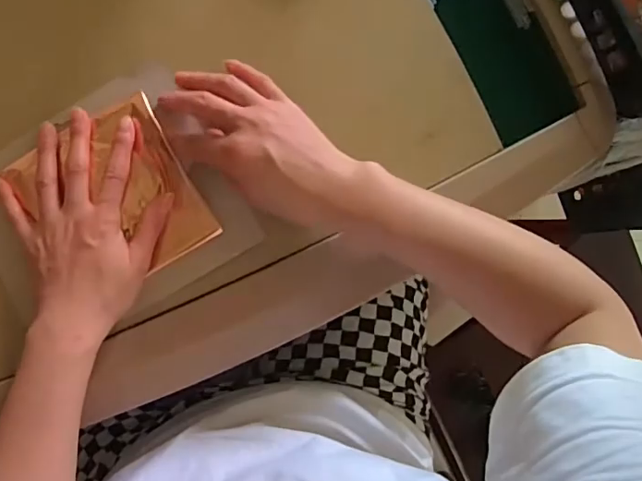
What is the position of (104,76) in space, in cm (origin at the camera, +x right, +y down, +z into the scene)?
(-16.1, -12.6, 39.8)

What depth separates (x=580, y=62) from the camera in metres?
0.483

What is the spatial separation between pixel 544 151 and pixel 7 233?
1.460ft

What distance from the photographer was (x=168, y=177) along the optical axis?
404 mm

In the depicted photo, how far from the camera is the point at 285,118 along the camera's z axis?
0.380m

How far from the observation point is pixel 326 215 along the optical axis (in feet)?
1.259

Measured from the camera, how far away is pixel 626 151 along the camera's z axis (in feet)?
1.675

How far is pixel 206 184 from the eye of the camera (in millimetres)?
408

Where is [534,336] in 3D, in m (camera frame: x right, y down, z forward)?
(0.149, 0.064, 0.367)

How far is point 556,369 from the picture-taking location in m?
0.290

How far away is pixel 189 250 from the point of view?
0.404 metres

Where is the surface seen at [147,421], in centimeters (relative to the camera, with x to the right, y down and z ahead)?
(-18.1, 19.9, 57.7)

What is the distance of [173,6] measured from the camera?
40.8 centimetres

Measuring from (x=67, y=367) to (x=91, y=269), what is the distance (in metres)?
0.069
